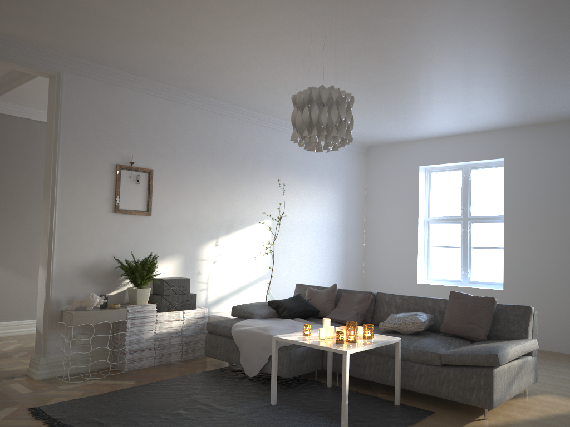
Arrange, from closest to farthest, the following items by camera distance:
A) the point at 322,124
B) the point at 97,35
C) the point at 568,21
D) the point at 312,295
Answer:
the point at 322,124
the point at 568,21
the point at 97,35
the point at 312,295

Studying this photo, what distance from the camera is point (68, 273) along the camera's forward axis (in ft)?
14.3

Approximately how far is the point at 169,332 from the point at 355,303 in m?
1.86

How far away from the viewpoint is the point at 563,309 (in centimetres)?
588

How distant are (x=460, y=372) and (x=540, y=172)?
3642 millimetres

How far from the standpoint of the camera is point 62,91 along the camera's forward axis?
14.2ft

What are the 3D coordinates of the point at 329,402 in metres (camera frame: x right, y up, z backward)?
(0.33, -1.37, -3.73)

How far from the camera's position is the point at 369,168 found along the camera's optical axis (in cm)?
782

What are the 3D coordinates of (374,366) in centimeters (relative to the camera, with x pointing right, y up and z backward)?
(73, -118, -401)

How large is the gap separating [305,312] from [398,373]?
56.0 inches

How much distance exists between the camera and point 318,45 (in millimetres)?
3944

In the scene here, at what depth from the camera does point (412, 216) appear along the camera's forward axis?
728 cm

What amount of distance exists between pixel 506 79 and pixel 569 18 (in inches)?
48.3

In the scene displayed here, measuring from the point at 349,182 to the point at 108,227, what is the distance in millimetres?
3973

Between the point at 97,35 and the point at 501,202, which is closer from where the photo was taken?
the point at 97,35

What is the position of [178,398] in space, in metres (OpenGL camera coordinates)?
(-0.81, -1.34, -3.74)

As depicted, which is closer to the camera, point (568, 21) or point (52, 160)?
point (568, 21)

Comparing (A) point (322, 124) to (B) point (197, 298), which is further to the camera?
(B) point (197, 298)

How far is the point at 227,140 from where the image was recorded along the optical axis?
5.75 metres

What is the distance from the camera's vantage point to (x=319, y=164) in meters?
7.00

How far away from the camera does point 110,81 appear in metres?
4.66

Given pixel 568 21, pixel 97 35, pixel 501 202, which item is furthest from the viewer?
pixel 501 202

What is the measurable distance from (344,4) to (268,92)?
6.62 feet
